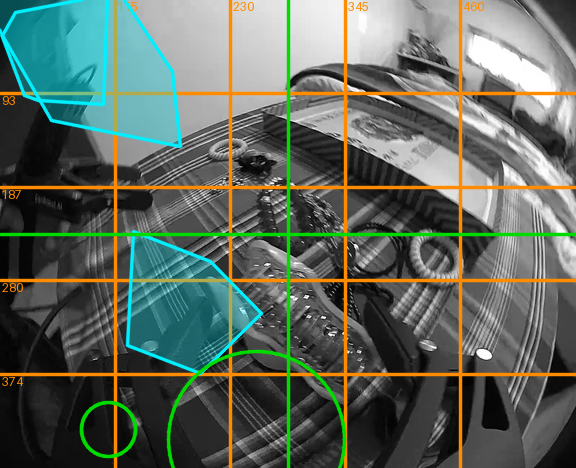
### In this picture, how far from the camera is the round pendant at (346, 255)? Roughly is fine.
Approx. 148 mm

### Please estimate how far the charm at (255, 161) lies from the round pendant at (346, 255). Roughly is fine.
Approx. 145 mm

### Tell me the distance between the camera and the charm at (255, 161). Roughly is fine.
Approx. 228 mm

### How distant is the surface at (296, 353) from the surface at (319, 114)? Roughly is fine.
Approx. 384 mm

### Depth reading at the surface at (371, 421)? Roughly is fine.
Approx. 87 mm

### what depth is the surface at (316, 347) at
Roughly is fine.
Approx. 82 mm

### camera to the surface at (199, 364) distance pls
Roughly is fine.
Approx. 114 mm

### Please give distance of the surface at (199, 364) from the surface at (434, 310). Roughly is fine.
Approx. 160 mm

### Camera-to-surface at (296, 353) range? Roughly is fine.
Approx. 82 mm

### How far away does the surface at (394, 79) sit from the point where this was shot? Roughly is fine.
Approx. 665 mm

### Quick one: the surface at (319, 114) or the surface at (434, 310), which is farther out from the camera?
The surface at (319, 114)

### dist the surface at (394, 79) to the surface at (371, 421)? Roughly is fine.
Approx. 1061 mm

